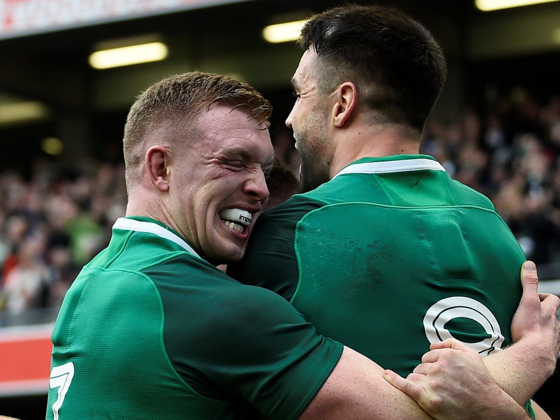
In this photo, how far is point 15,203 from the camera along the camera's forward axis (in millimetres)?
17252

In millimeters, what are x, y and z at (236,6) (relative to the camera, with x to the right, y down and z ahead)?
(-679, -3200, 14479)

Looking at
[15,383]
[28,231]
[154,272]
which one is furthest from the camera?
[28,231]

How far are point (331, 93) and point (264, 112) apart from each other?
227 mm

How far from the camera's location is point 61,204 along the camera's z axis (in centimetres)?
1572

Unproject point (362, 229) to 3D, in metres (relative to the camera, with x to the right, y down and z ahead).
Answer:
(0.22, 0.05, 2.47)

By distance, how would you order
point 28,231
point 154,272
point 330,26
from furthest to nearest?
1. point 28,231
2. point 330,26
3. point 154,272

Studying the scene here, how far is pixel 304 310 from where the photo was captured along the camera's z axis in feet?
7.88

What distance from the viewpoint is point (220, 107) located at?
2.65 meters

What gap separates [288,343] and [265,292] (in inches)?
5.6

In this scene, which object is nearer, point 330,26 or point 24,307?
point 330,26

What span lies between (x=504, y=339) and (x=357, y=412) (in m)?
0.62

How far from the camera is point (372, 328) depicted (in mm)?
2409

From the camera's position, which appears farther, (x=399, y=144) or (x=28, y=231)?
(x=28, y=231)

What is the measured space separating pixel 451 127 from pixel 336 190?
11841 mm

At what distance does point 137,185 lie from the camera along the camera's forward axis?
2.70m

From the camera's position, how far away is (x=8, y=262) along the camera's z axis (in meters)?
14.6

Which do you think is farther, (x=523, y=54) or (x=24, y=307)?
(x=523, y=54)

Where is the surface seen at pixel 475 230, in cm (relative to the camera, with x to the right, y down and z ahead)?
(55, 6, 260)

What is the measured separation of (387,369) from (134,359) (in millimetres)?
652

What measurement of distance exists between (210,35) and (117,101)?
2.66 meters

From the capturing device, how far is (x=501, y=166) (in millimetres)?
12142

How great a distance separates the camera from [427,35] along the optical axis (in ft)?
9.31
